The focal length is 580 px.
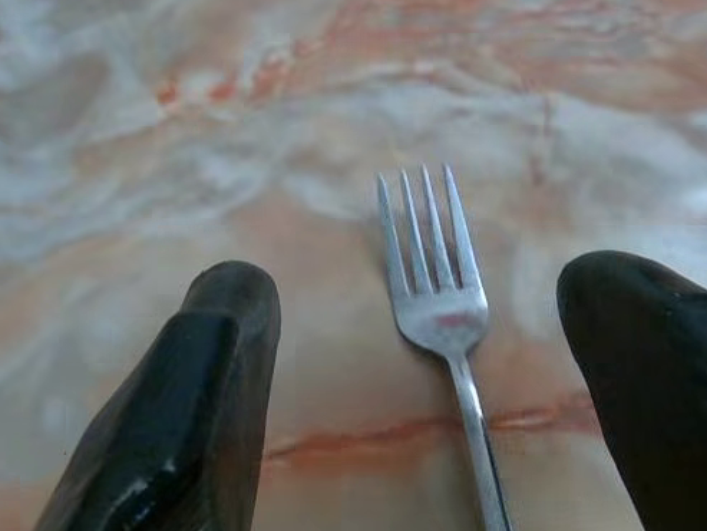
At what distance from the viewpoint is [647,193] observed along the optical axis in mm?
165

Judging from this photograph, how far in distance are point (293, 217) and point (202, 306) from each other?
0.100 m

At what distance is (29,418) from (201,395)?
105 mm

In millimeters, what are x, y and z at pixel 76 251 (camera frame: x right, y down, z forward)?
(-87, -4, 179)

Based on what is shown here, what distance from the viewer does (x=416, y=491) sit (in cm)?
11.7

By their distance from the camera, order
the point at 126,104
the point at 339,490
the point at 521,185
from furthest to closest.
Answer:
the point at 126,104 → the point at 521,185 → the point at 339,490

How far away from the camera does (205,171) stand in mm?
197

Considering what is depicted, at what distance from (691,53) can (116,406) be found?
220 mm

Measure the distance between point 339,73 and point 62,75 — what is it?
12.5 cm

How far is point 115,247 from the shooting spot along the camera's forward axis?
178mm

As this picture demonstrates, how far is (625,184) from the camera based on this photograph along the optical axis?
6.62 inches

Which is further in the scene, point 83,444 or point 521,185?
point 521,185

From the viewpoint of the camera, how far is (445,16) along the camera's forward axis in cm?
24.3

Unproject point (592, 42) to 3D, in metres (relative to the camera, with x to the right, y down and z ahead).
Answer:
(0.088, -0.082, 0.217)

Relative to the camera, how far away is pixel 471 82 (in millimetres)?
210

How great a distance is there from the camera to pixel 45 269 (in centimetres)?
17.6

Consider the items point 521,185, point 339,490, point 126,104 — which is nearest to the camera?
point 339,490

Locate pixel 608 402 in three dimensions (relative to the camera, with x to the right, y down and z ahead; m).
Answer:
(0.039, 0.021, 0.087)

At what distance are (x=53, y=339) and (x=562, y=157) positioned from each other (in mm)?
157

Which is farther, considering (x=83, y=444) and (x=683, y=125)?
(x=683, y=125)

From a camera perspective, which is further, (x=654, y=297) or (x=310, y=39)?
(x=310, y=39)

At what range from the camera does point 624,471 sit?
0.083 meters

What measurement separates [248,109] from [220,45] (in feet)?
0.179
